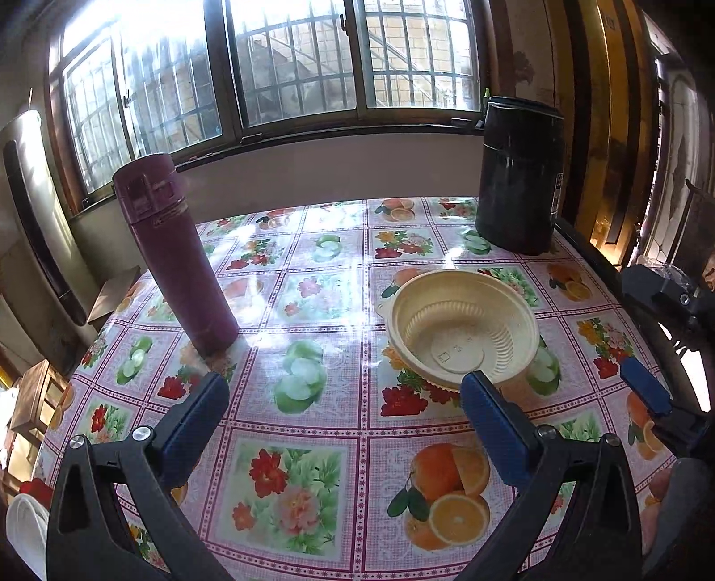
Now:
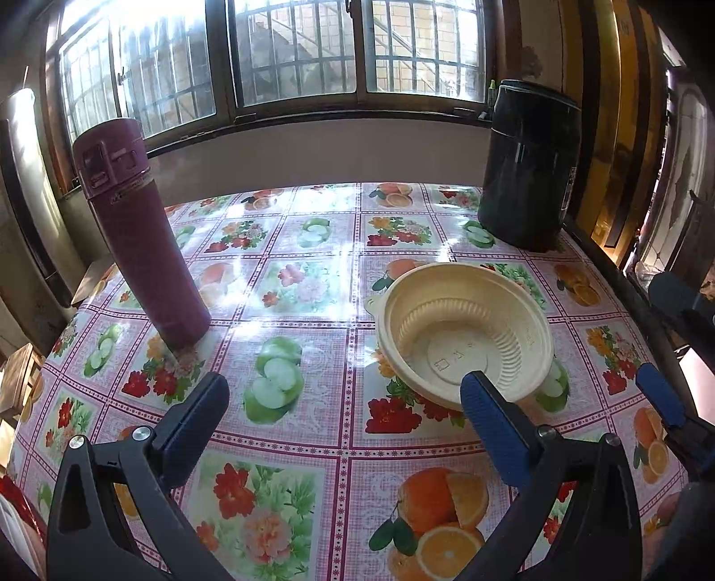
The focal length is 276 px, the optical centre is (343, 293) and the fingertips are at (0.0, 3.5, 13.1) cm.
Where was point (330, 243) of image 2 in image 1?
[342, 258]
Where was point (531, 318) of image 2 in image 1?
[521, 315]
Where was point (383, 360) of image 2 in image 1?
[394, 355]
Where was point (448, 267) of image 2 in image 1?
[447, 274]
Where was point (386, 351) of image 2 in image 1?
[396, 347]
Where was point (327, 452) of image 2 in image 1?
[348, 433]
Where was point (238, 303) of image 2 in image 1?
[263, 313]
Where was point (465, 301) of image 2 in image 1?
[463, 302]
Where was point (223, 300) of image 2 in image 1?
[249, 311]
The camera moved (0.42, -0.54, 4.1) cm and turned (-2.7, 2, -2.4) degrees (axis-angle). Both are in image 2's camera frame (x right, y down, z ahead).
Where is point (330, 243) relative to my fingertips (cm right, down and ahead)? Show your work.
In image 1: (342, 258)
Lens distortion: small
Corrected for the turn = (342, 258) rotated by (2.7, -2, 2.4) degrees = (334, 244)
Disparity in x = 334 - 330 = 4 px, too small to triangulate
Depth ~ 36.8 cm
Right of the camera = (x - centre x) * depth / focal length = (330 - 343) * 36.8 / 276 = -1.7 cm
Down from the camera = (y - centre y) * depth / focal length = (243 - 293) * 36.8 / 276 = -6.7 cm
Offset = (right, down, depth) - fingertips = (-1.7, -6.7, 36.8) - (0.0, 3.5, 13.1) = (-1.7, -10.2, 23.7) cm
Would closing now pinch that exact spot? no
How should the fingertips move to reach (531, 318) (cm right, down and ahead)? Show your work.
In image 1: (521, 315)
Lens distortion: too large to triangulate
Depth ~ 19.2 cm
Right of the camera ~ 15.8 cm
Down from the camera ~ 2.1 cm
Offset = (right, down, depth) - fingertips = (15.8, 2.1, 19.2) - (0.0, 3.5, 13.1) = (15.8, -1.4, 6.1) cm
Would closing now pinch that exact spot? no
